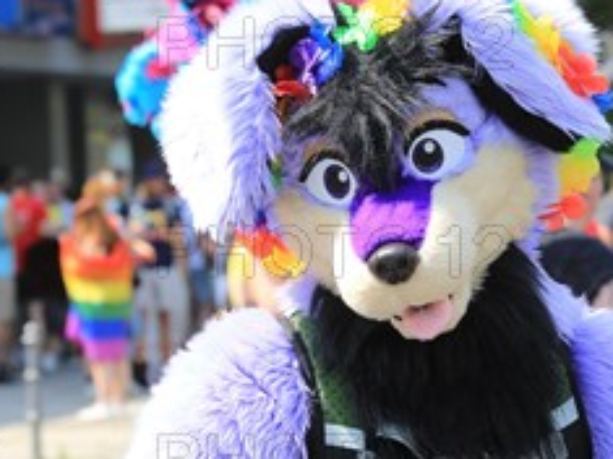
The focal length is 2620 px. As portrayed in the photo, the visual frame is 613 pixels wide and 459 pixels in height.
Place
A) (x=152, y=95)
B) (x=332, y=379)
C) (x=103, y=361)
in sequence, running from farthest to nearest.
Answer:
(x=103, y=361) → (x=152, y=95) → (x=332, y=379)

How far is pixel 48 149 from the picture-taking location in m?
35.0

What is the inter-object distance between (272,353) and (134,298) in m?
17.7

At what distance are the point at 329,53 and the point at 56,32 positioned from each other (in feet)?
98.4

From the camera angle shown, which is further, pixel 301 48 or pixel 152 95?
pixel 152 95

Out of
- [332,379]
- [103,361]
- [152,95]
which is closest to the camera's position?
[332,379]

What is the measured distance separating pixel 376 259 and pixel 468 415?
0.78 feet

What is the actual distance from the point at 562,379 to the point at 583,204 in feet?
1.78

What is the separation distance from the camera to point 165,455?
347 centimetres

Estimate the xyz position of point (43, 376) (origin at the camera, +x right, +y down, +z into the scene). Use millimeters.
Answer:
(-2385, 1336, 23770)

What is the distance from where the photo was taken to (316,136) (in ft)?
11.7

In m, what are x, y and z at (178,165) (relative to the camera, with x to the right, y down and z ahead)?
(-0.18, -0.09, 3.68)

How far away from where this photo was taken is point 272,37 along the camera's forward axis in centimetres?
363

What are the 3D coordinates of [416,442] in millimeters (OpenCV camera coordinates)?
(143, 277, 3401)

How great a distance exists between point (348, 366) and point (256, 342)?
0.48ft

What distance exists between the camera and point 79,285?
1864cm

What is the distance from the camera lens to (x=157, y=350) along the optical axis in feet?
70.1

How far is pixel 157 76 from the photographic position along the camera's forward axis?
871 cm

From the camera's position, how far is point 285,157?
3592mm

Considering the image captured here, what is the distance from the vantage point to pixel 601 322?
3704 mm

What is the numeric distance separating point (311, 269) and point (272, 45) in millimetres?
315

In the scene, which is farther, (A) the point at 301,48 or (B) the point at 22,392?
(B) the point at 22,392
